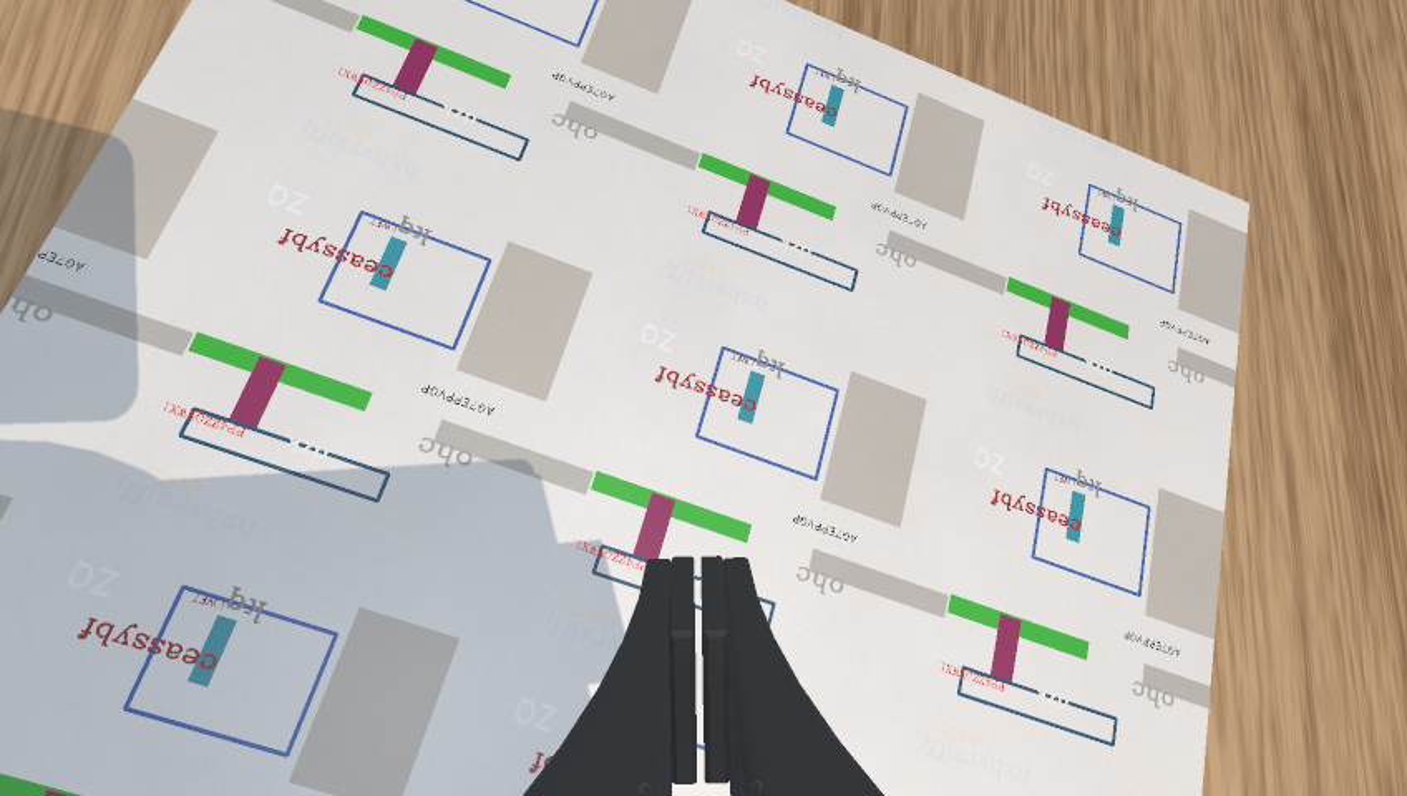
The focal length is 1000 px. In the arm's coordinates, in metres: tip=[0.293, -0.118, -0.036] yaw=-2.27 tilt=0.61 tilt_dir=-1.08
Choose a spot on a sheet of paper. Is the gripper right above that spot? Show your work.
Sheet of paper: at (584, 368)
Going straight down, the gripper lands at: (616, 652)
Gap right in the picture ~ -0.006 m
Gap up in the picture ~ 0.046 m
Picture right, in the arm's axes = (cos(yaw), sin(yaw)) = (cos(-2.27), sin(-2.27)) = (-0.644, -0.765)
Picture up, in the arm's axes = (-sin(yaw), cos(yaw)) = (0.765, -0.644)
Move = gap right * picture right + gap up * picture up = -0.006 * (-0.644, -0.765) + 0.046 * (0.765, -0.644) = (0.039, -0.025) m
New position = tip + move = (0.293, -0.118) + (0.039, -0.025) = (0.332, -0.143) m
Distance to move = sqrt(0.039**2 + (-0.025)**2) = 0.046 m
Lined up (within 0.02 m)? 0.046 >= 0.02, so no
